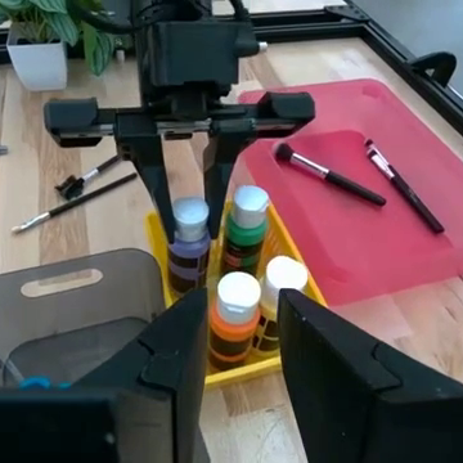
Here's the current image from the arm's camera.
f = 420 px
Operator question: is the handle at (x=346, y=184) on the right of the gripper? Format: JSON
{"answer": true}
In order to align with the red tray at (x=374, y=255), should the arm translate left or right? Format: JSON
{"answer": "right"}
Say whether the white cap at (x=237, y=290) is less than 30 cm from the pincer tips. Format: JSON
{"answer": true}
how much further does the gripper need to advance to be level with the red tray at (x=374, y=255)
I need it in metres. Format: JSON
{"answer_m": 0.286}
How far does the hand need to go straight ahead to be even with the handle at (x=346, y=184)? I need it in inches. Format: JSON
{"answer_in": 14.1}
